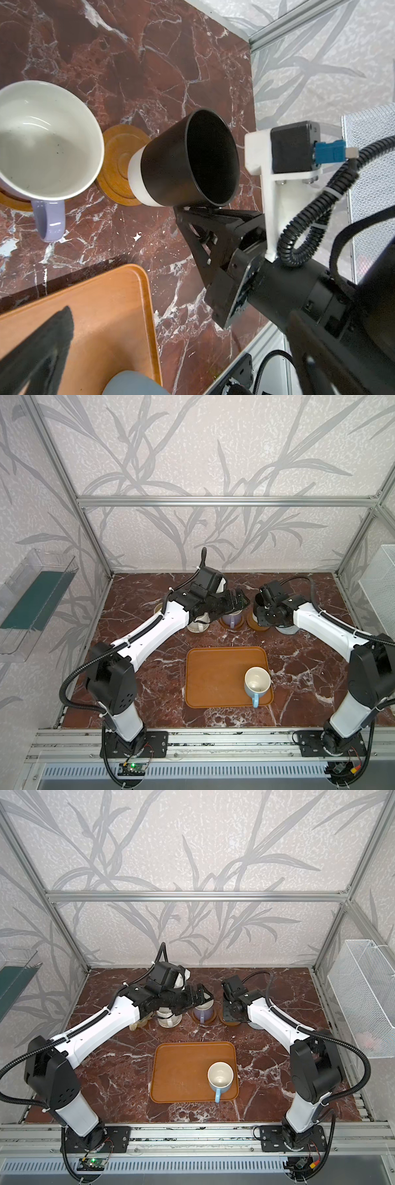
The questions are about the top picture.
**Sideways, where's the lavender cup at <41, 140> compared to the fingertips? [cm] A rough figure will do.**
The side offset from the fingertips to the lavender cup at <41, 140> works out to 15 centimetres to the left.

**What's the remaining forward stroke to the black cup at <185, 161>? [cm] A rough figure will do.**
Projected onto the approach axis, the distance from the fingertips to the black cup at <185, 161> comes to 12 centimetres.

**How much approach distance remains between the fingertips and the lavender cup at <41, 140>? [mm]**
Moving straight along its axis, the tool tip reaches the level of the lavender cup at <41, 140> after 188 millimetres.

